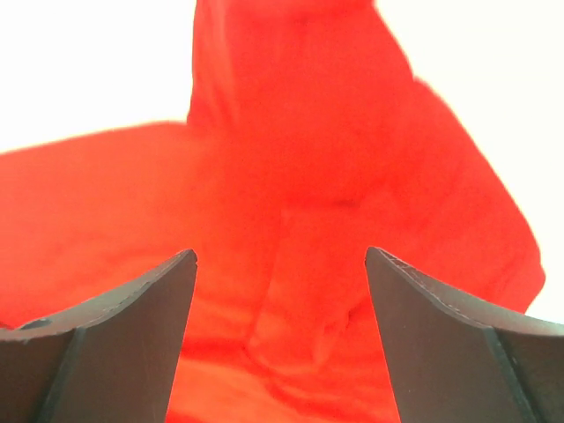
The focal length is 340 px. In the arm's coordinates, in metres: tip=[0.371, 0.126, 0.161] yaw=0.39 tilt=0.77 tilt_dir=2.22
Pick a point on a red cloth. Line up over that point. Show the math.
Red cloth: at (312, 156)
Where the gripper would land: (322, 214)
Error right in the picture ≈ -0.008 m
Error up in the picture ≈ 0.048 m
Picture right, in the arm's axes = (cos(yaw), sin(yaw)) = (cos(0.39), sin(0.39)) = (0.925, 0.380)
Picture up, in the arm's axes = (-sin(yaw), cos(yaw)) = (-0.380, 0.925)
Move = error right * picture right + error up * picture up = -0.008 * (0.925, 0.380) + 0.048 * (-0.380, 0.925) = (-0.026, 0.041) m
New position = tip + move = (0.371, 0.126) + (-0.026, 0.041) = (0.345, 0.167) m
Distance to move = sqrt((-0.026)^2 + 0.041^2) = 0.049 m
Lined up before moving (within 0.02 m)? 0.049 >= 0.02, so no
